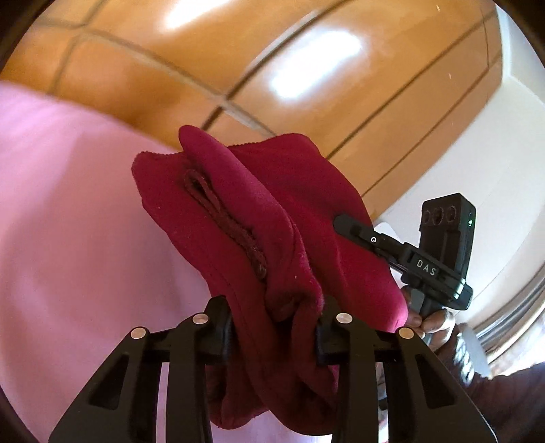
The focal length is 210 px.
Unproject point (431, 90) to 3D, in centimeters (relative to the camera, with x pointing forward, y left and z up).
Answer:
(52.2, -61.0, 55.1)

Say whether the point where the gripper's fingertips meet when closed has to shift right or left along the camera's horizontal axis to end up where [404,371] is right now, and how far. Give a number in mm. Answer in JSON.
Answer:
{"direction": "right", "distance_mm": 44}

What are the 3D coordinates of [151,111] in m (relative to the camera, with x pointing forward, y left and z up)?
(0.323, 0.254, 0.240)

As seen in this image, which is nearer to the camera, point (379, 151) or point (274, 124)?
point (274, 124)

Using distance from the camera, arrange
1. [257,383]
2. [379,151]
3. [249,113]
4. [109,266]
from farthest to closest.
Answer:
[379,151], [249,113], [109,266], [257,383]

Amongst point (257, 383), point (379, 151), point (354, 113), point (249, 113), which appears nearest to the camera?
point (257, 383)

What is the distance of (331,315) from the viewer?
0.280 ft

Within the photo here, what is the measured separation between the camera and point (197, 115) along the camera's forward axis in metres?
0.384

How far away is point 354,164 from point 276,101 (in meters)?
0.409

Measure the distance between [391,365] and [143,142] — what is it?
0.381 meters

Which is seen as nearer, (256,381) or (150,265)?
(256,381)

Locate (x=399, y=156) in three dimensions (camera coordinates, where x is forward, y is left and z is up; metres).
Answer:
(0.765, -0.530, 0.321)

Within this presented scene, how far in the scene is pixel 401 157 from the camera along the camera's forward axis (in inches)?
30.42

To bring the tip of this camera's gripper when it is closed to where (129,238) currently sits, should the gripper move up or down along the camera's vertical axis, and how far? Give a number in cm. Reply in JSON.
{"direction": "up", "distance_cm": 2.7}

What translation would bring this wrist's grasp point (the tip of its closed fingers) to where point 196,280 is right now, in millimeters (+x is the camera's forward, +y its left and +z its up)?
(83, 87, -20)

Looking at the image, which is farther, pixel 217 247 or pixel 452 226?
pixel 452 226

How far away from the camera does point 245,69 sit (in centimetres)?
35.3

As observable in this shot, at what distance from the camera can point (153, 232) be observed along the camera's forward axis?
0.670 feet

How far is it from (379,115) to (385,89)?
0.100 metres

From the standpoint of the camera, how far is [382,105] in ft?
1.832

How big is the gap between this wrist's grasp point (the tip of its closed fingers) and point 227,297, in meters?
0.043

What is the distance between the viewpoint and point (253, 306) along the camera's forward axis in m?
0.093

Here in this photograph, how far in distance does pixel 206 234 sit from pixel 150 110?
1.289 feet

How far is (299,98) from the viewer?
466 mm

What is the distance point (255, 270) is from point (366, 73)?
2.164ft

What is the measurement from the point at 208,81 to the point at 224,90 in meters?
0.044

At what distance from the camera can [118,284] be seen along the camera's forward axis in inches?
5.57
